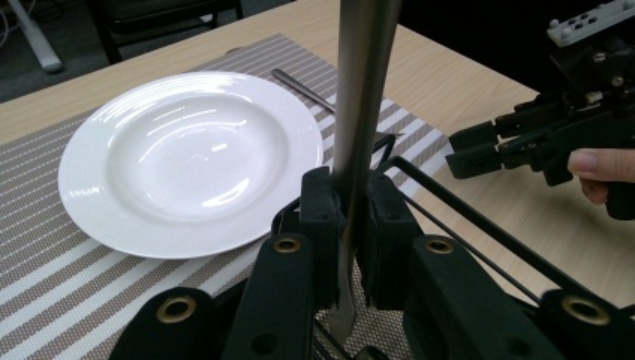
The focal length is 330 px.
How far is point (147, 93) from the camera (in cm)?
31.5
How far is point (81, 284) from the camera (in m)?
0.229
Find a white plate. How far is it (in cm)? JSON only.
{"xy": [190, 155], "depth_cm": 30.3}
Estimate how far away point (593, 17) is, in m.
0.210
